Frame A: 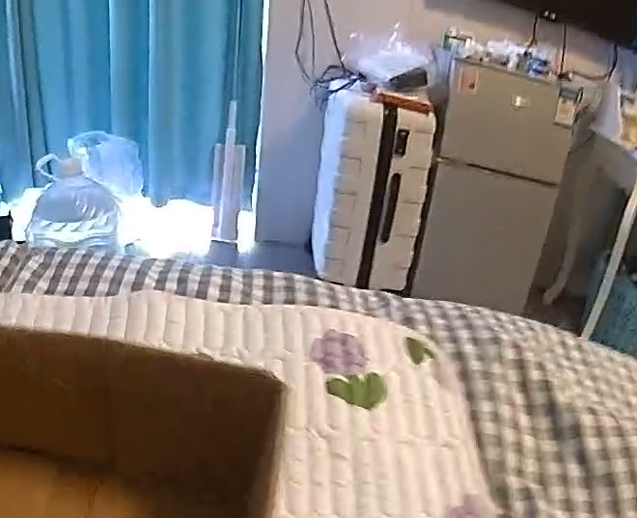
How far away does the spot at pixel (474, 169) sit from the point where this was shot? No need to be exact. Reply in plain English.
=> Estimated at 6 feet.
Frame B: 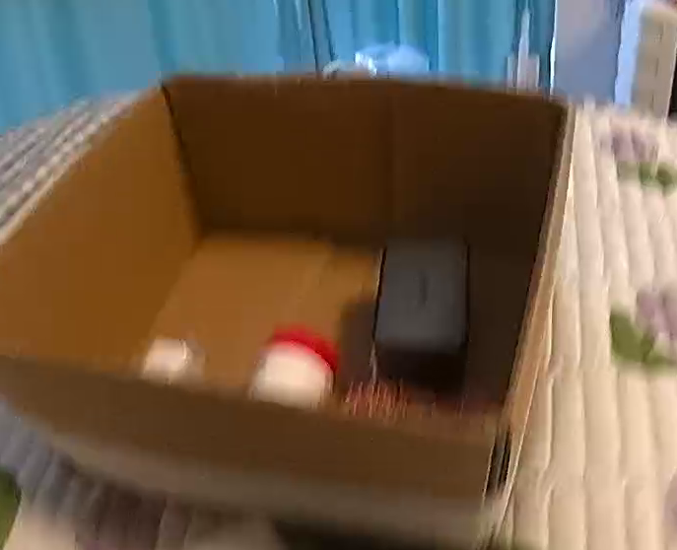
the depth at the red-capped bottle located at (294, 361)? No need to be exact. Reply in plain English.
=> It's about 1 foot away.
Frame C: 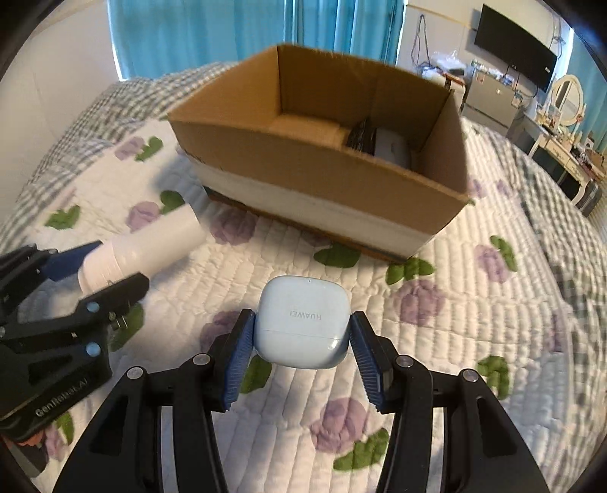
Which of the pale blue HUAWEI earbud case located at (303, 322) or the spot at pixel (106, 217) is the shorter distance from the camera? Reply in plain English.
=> It's the pale blue HUAWEI earbud case located at (303, 322).
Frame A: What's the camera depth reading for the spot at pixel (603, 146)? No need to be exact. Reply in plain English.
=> It's about 6 feet away.
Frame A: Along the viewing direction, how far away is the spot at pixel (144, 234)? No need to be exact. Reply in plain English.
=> About 7 feet from the camera.
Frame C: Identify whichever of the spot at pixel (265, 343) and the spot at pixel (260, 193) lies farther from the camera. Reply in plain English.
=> The spot at pixel (260, 193) is further.
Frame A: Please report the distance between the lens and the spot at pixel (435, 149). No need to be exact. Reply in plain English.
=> Around 6 feet.
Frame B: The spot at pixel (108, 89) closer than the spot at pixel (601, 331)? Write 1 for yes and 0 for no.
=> 0
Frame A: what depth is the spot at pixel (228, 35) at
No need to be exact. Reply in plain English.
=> Its depth is about 7 feet.
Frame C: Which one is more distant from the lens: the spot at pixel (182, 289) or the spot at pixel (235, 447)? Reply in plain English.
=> The spot at pixel (182, 289) is further.
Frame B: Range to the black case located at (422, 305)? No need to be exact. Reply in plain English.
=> The black case located at (422, 305) sits about 1 foot away.
